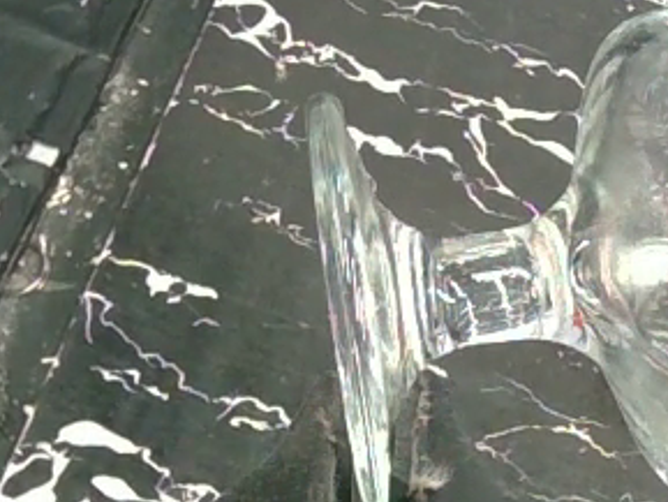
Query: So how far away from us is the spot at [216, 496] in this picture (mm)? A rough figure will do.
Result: about 354 mm
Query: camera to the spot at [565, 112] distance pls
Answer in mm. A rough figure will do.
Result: about 476 mm
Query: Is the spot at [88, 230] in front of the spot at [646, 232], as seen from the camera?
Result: no
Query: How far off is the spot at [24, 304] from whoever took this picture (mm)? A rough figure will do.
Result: about 370 mm
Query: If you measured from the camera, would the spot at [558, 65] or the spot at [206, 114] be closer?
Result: the spot at [206, 114]
